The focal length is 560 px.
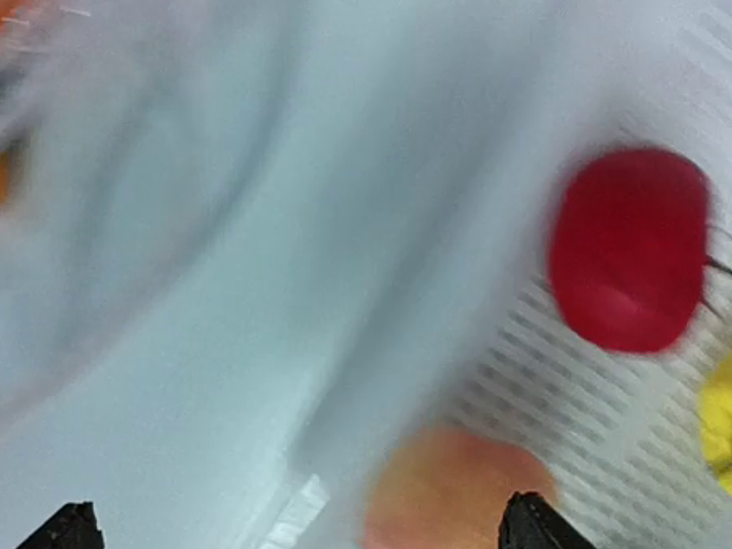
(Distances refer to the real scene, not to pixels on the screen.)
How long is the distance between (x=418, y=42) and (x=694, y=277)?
162mm

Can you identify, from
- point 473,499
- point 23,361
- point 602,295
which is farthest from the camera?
point 23,361

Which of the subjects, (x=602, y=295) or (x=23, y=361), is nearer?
(x=602, y=295)

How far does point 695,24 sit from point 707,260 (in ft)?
0.48

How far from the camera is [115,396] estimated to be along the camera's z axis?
263 mm

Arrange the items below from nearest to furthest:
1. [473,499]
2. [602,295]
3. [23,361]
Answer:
[602,295] → [473,499] → [23,361]

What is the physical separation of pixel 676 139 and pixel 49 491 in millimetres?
388

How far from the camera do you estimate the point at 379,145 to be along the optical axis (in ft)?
0.83

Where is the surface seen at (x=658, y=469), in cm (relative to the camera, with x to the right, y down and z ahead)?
(15.2, 9.9, 24.8)

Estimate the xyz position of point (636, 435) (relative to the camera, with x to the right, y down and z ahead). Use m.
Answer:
(0.136, 0.080, 0.248)

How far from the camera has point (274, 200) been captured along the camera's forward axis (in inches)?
10.04

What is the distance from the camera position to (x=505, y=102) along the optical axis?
24.8cm

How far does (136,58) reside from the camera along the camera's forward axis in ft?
0.84

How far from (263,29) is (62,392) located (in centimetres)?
21.9

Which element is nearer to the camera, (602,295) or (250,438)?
(602,295)

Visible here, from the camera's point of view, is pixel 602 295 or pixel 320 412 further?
pixel 320 412

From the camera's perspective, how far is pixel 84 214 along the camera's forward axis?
25.9 cm

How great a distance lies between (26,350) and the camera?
0.26 meters

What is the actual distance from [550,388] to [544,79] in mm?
146

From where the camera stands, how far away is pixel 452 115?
0.819 feet

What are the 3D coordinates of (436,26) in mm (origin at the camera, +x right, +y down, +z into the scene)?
(36, -119, 248)

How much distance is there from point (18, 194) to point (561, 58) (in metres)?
0.29

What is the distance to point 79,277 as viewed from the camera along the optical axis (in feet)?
0.86
